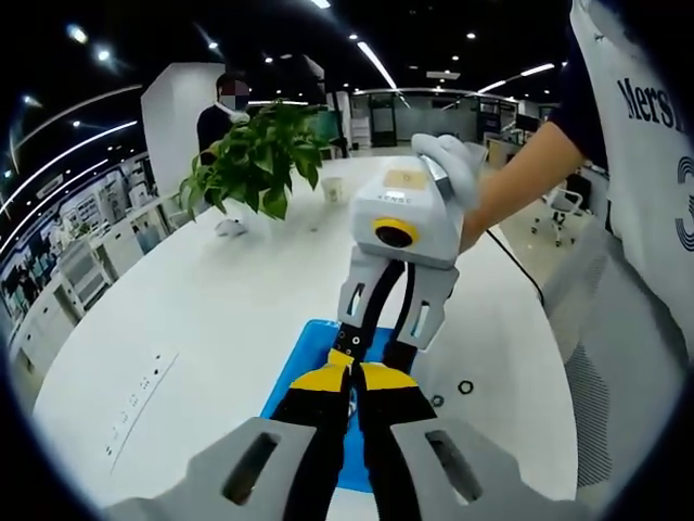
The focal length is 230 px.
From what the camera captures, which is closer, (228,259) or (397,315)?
(397,315)

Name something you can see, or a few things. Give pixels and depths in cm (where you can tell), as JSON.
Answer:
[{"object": "container", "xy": [292, 376]}, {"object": "potted plant", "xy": [259, 162], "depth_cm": 39.9}]

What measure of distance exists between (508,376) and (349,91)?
706.2 centimetres

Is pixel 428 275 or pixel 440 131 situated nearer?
pixel 428 275

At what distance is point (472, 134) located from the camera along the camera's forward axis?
490.4 cm

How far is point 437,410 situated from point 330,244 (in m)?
0.40

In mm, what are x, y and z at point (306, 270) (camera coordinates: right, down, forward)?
(-89, 15, 440)

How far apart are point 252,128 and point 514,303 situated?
64.8 cm

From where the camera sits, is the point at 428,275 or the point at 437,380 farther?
the point at 437,380

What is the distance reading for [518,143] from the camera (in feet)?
12.39

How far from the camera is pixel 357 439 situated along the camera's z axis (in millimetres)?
179

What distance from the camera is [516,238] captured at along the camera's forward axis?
1887 mm

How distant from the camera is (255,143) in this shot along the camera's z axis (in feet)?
1.37

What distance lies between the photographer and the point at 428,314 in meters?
0.15

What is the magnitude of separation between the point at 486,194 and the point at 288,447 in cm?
24.1

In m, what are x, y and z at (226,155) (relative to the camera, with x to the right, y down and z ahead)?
(-0.287, -0.244, 0.424)

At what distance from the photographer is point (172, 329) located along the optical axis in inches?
12.64

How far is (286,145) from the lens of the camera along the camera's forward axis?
441mm
